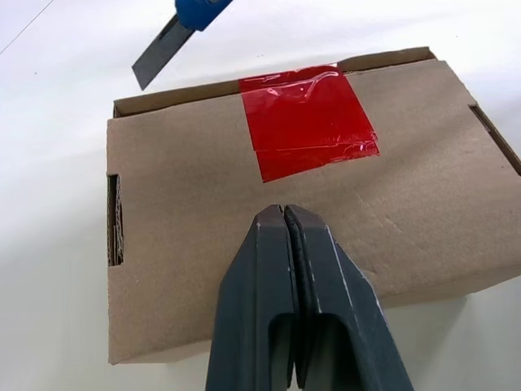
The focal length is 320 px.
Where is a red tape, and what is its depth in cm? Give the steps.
Position in the image: (308, 122)
Edge pixels: (250, 131), (360, 104)
Size in the image = √((360 - 250)² + (131 - 104)²) = 113 px
Real size ≈ 4.5 cm
Depth = focal length · real size / size in the image = 320 · 4.5 / 113 = 12.7 cm
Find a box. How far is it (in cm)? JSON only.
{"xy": [424, 213], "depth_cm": 10.1}
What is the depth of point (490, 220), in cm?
9.8
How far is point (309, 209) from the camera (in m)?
0.104
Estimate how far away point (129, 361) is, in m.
0.085
